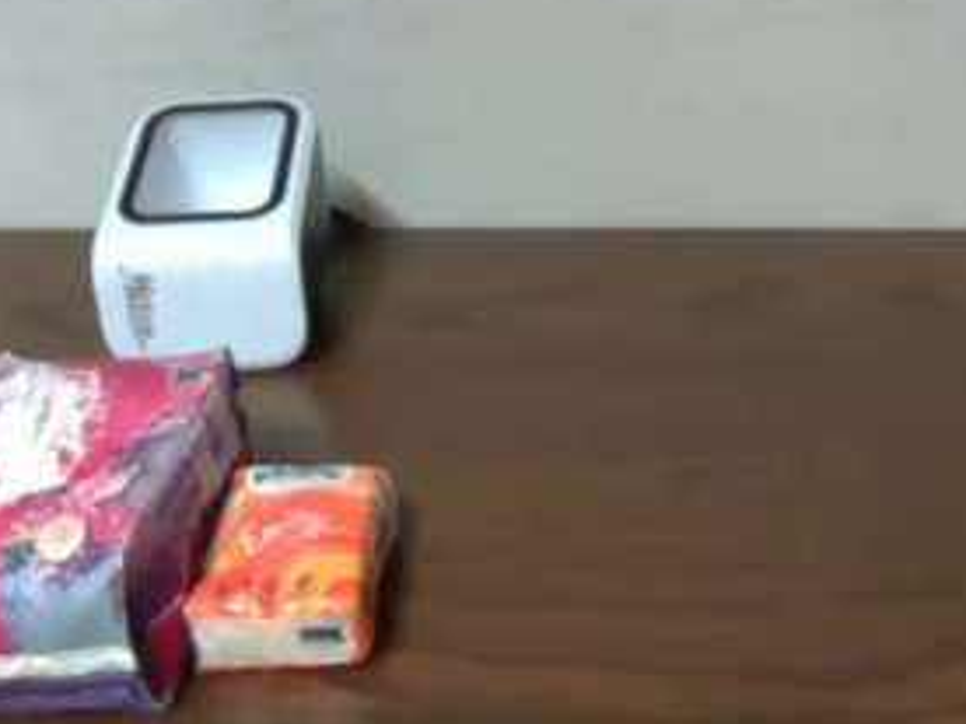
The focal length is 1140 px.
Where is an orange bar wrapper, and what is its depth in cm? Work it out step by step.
Position in the image: (306, 529)
Edges: (208, 568), (379, 568)
Apparent span = 379 − 208 = 171 px
Actual span ≈ 5.1 cm
Distance = focal length × actual span ÷ apparent span = 1140 × 5.1 ÷ 171 = 34.0 cm
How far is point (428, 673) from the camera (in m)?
0.34
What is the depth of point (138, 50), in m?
0.58
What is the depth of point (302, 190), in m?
0.48
